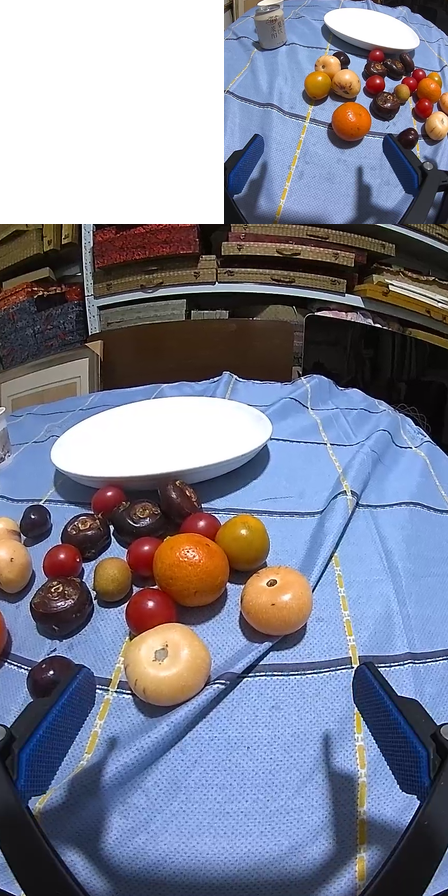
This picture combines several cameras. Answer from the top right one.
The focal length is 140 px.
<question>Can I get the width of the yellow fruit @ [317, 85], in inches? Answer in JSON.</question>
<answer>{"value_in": 1.4}</answer>
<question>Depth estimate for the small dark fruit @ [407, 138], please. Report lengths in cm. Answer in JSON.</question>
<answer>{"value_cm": 14.1}</answer>
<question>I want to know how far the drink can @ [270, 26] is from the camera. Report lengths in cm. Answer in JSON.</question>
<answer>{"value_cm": 24.8}</answer>
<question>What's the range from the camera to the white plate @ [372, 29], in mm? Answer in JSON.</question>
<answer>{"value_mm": 360}</answer>
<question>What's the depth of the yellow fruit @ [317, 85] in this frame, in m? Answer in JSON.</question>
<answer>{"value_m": 0.186}</answer>
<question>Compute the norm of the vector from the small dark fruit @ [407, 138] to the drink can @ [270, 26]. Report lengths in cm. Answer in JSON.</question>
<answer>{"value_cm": 29.4}</answer>
